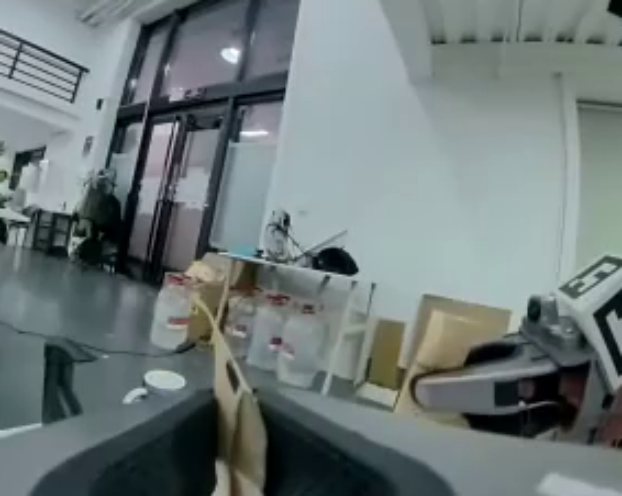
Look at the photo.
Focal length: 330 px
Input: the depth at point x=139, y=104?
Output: 446 cm
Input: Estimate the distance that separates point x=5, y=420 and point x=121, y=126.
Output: 519 cm
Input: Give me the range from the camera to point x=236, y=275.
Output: 263 cm
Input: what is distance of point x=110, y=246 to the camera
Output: 440 cm
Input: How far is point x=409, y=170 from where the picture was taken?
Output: 257 cm
